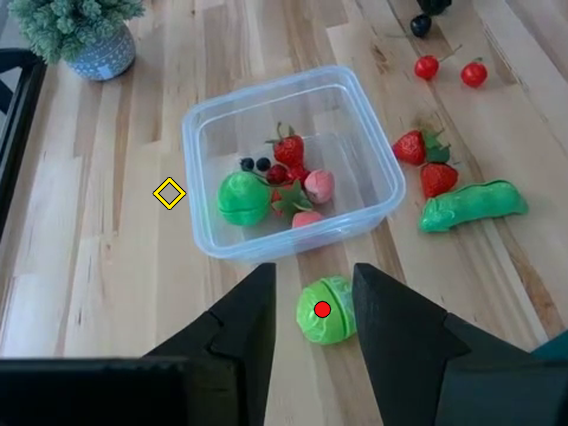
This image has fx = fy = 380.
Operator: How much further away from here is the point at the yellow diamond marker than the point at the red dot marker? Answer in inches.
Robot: approx. 5.4 in
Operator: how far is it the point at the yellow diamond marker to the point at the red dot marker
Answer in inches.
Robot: approx. 9.0 in
